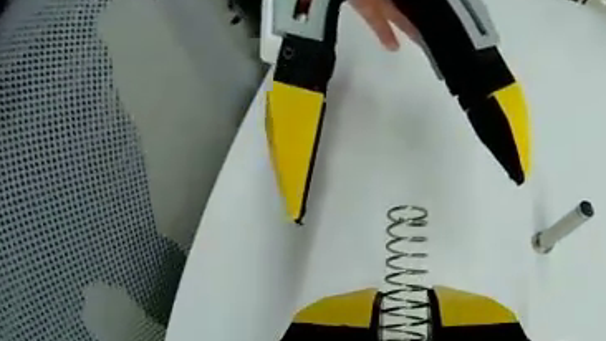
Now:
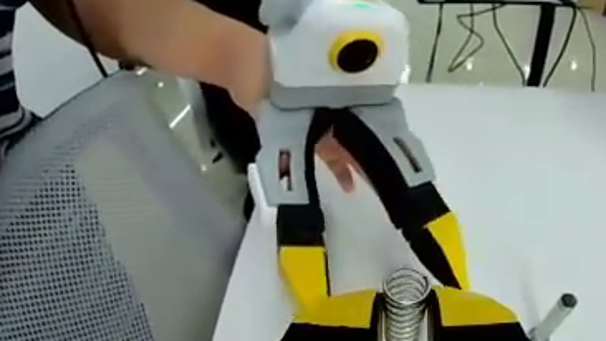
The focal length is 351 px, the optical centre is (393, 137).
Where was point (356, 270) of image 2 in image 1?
[375, 136]
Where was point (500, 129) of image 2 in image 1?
[537, 30]
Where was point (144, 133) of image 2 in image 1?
out of view
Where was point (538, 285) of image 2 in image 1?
[550, 194]
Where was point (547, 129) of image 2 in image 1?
[581, 44]
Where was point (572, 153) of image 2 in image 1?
[602, 73]
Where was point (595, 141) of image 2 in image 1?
out of view
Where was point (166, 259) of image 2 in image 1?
[176, 105]
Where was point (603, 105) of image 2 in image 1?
out of view
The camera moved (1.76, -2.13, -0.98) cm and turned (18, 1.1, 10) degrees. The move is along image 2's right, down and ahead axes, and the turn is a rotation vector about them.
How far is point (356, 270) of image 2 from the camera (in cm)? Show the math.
Match in image 1: (375, 136)
Lens distortion: too large to triangulate
Depth by eye ≈ 26.0 cm
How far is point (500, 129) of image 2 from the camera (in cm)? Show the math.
Match in image 1: (537, 30)
Lens distortion: too large to triangulate
Depth by eye ≈ 42.8 cm
